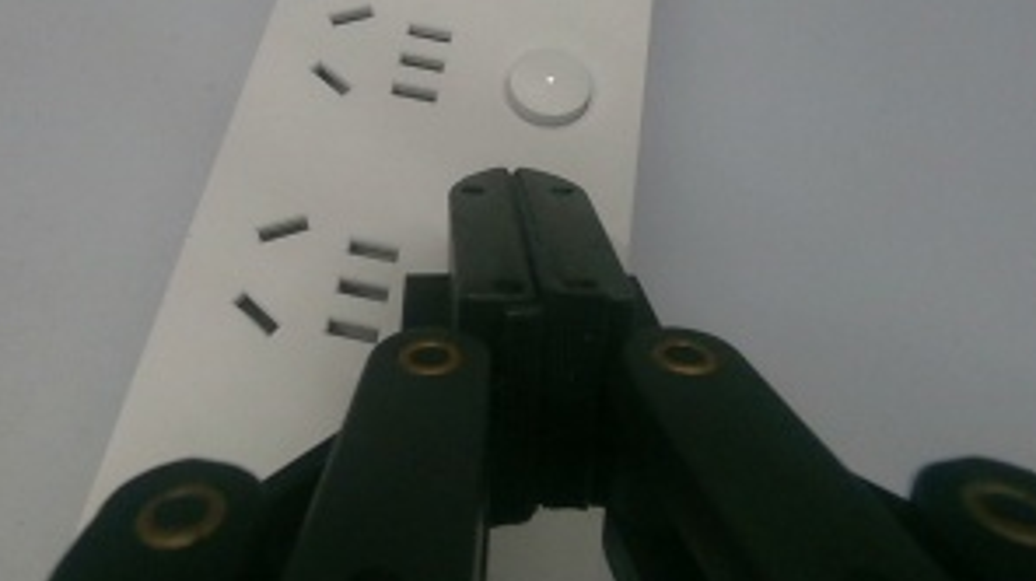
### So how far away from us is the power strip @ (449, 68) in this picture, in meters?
about 0.130 m

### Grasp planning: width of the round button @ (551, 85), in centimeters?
about 1.4 cm

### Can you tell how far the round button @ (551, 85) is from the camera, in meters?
about 0.128 m

